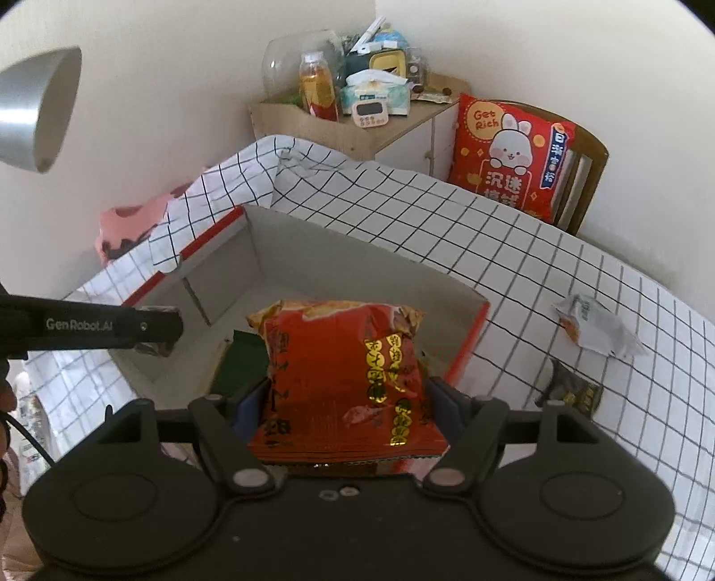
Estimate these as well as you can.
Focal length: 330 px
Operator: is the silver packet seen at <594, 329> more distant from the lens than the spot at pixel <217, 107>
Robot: nope
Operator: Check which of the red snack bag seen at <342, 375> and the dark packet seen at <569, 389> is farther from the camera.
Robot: the dark packet
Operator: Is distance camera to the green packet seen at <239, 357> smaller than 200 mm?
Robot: nope
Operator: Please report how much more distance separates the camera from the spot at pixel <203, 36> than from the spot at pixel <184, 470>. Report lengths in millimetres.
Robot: 429 mm
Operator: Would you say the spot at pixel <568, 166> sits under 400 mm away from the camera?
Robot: nope
